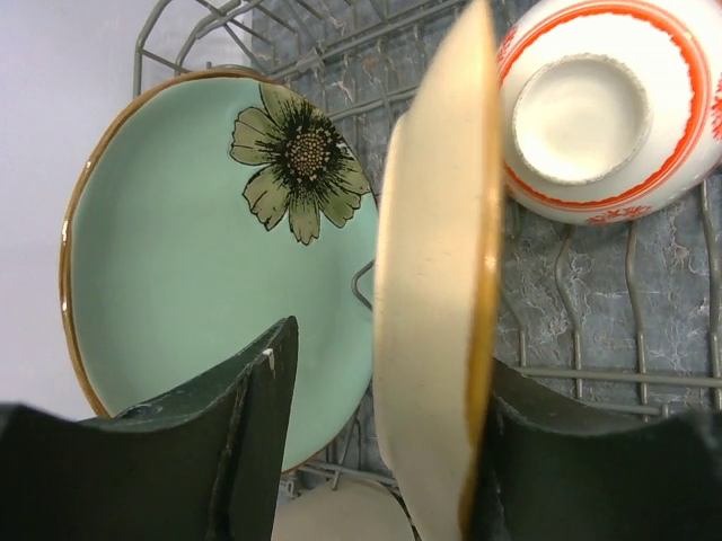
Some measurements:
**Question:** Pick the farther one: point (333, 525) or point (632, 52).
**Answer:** Looks like point (333, 525).

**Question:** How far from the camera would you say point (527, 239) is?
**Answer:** Looks like 10.1 in.

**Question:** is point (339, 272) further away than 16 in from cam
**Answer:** no

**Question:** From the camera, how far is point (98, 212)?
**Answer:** 6.2 in, roughly.

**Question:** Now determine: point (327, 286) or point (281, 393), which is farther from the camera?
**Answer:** Point (327, 286) is further away.

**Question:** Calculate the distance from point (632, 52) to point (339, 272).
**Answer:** My estimate is 7.2 in.

